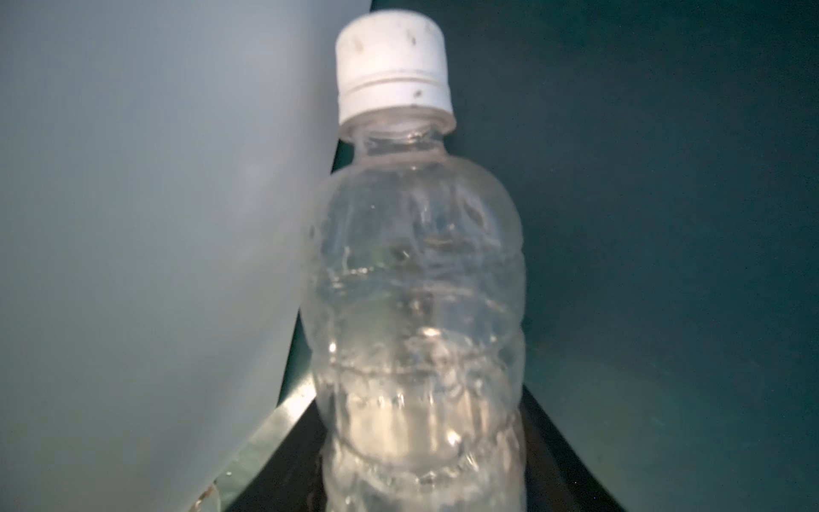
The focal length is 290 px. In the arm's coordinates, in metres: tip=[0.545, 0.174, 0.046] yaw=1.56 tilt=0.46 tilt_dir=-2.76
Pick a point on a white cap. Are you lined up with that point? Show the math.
White cap: pixel (390, 52)
Where the gripper would land: (420, 358)
Offset right in the picture ≈ 0.002 m
Offset up in the picture ≈ 0.090 m
Picture right, in the arm's axes = (cos(yaw), sin(yaw)) = (cos(1.56), sin(1.56)) = (0.011, 1.000)
Picture up, in the arm's axes = (-sin(yaw), cos(yaw)) = (-1.000, 0.011)
Move = offset right × picture right + offset up × picture up = 0.002 × (0.011, 1.000) + 0.090 × (-1.000, 0.011) = (-0.090, 0.003) m
New position = tip + move = (0.545, 0.174) + (-0.090, 0.003) = (0.455, 0.177) m
Distance to move = √((-0.090)² + 0.003²) = 0.090 m
Lined up (within 0.02 m)? 0.090 ≥ 0.02, so no
